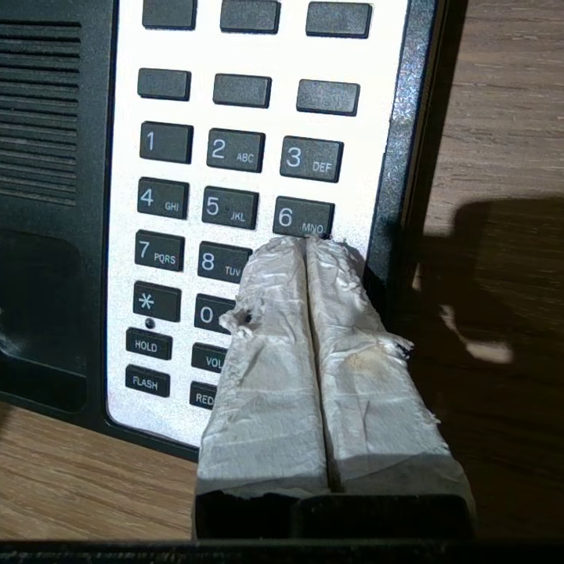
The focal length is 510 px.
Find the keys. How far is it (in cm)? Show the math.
Location: (233, 164)
Endpoints: (207, 146), (262, 153)
Size in pixels = sqrt((262 - 207)**2 + (153 - 146)**2) = 55 px
Actual size ~ 1.5 cm
Depth = focal length * actual size / size in pixels = 510 * 1.5 / 55 = 13.9 cm
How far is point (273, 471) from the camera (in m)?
0.065
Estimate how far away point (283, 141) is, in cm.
12.6
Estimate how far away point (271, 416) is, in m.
0.073
